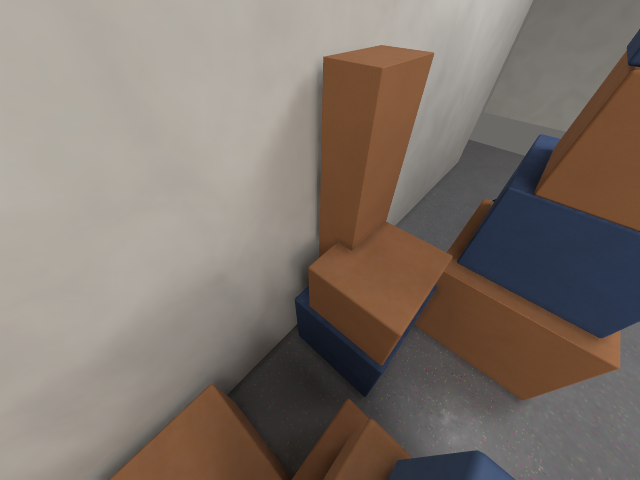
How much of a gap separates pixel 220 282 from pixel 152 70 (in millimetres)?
726

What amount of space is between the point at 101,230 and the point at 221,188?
12.67 inches

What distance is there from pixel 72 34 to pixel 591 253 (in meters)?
1.715

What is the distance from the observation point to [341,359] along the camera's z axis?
57.76 inches

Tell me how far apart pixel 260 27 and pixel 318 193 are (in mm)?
690

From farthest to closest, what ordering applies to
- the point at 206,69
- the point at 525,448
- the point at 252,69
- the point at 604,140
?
the point at 525,448 → the point at 604,140 → the point at 252,69 → the point at 206,69

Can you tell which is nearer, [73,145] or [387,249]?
[73,145]

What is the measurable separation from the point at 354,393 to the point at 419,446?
444mm

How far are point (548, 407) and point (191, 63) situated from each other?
252.4cm

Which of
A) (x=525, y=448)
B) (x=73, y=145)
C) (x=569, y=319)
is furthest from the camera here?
(x=525, y=448)

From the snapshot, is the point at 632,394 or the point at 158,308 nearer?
the point at 158,308

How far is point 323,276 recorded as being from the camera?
1.111 meters

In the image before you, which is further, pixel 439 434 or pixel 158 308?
pixel 439 434

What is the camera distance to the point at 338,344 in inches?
53.57

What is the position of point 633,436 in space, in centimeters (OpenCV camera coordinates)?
(190.3, 119.3, 145.9)

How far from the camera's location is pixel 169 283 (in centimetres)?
80.8

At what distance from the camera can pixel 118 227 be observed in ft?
1.997

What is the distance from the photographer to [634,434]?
146.6 centimetres

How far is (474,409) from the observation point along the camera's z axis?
1.541 m

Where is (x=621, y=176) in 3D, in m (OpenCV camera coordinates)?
(1.046, -0.220, 0.834)

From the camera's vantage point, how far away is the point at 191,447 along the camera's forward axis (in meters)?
1.030

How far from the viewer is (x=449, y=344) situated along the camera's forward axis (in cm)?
175.8

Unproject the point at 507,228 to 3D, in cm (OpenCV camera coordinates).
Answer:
(91.2, -5.6, 116.9)
